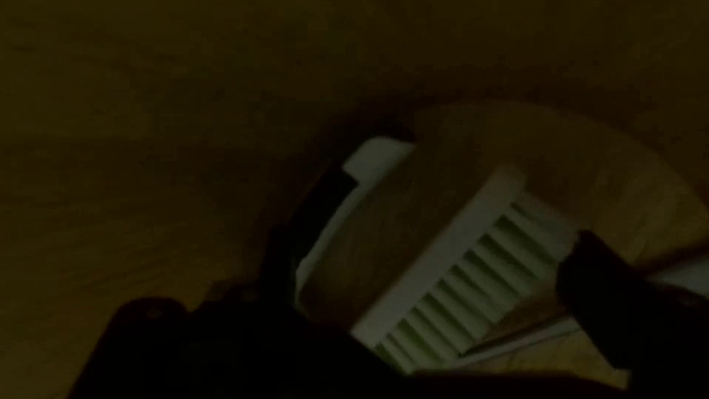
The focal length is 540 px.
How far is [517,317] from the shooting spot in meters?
0.186

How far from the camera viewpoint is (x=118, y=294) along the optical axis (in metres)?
0.148

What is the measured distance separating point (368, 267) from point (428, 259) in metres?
0.032

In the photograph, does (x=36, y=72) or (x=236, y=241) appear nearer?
(x=36, y=72)

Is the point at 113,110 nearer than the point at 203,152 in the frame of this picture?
Yes

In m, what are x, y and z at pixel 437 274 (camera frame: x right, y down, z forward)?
(0.025, 0.023, 0.167)

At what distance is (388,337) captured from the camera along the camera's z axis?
0.583 feet

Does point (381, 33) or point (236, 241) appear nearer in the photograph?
point (381, 33)

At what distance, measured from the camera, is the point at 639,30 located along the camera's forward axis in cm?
11.0

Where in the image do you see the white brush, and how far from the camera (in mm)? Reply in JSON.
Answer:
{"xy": [460, 275], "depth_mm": 169}

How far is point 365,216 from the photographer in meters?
0.188

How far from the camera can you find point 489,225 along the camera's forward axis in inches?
6.36

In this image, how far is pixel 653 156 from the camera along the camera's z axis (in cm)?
16.4

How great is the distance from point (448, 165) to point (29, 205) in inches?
4.68

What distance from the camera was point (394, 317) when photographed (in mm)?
172

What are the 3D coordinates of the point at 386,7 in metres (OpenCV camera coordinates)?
(0.006, -0.037, 0.105)

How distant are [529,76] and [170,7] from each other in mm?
98

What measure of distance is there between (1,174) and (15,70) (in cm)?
2.6
